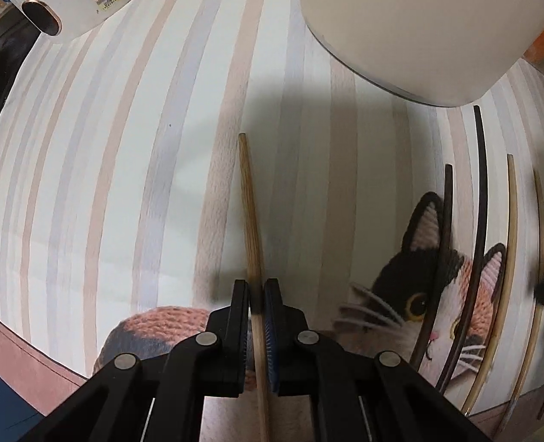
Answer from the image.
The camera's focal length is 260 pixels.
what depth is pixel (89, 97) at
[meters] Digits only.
0.147
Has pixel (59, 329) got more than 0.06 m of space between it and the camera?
Yes.
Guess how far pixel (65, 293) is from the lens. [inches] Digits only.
5.1
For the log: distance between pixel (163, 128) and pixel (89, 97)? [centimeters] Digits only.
8.4
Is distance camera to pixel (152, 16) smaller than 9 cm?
No.
